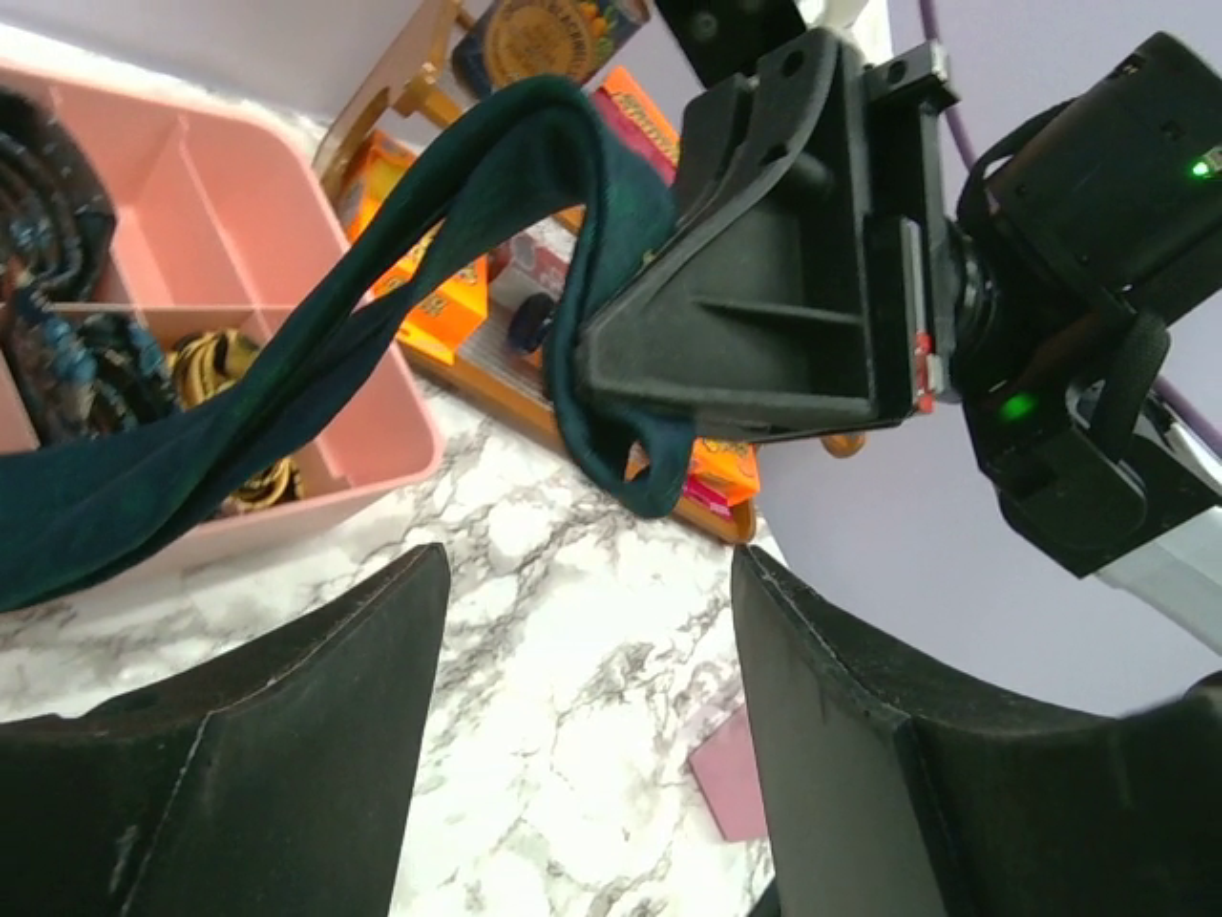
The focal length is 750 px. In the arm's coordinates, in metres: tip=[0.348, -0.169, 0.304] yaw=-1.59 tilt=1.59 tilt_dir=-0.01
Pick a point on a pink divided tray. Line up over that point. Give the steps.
Pink divided tray: pixel (270, 224)
Where the gripper would land: (110, 843)
Offset right in the picture ≈ -0.062 m (measured in the arm's xy plane; from this camera angle, the point appears right of the landing spot)
Offset up in the picture ≈ 0.323 m
Picture right, in the arm's axes = (cos(yaw), sin(yaw)) = (cos(-1.59), sin(-1.59)) = (-0.019, -1.000)
Picture up, in the arm's axes = (-sin(yaw), cos(yaw)) = (1.000, -0.019)
Move = offset right * picture right + offset up * picture up = -0.062 * (-0.019, -1.000) + 0.323 * (1.000, -0.019) = (0.324, 0.056) m
Target = tip + move = (0.348, -0.169) + (0.324, 0.056) = (0.672, -0.113) m
Length of the move = sqrt(0.324^2 + 0.056^2) = 0.329 m
Lined up before moving (within 0.02 m)? 0.329 >= 0.02, so no
